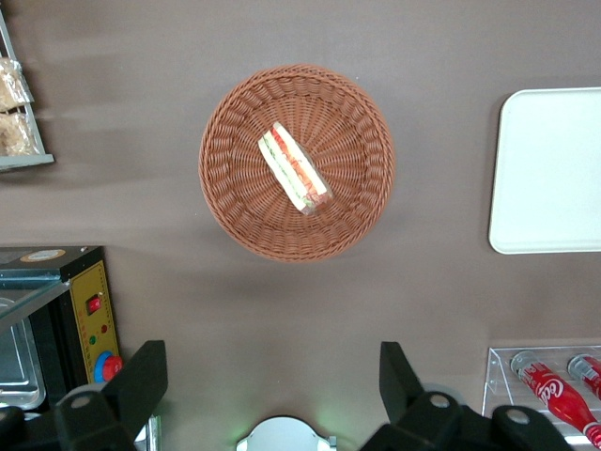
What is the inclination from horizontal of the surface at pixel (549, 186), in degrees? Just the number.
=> 0
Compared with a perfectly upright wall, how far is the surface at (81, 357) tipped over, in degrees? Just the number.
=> 5
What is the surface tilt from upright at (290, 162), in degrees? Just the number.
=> 49
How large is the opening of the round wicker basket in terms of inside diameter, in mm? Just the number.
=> 275
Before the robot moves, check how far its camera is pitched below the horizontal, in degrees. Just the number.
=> 76
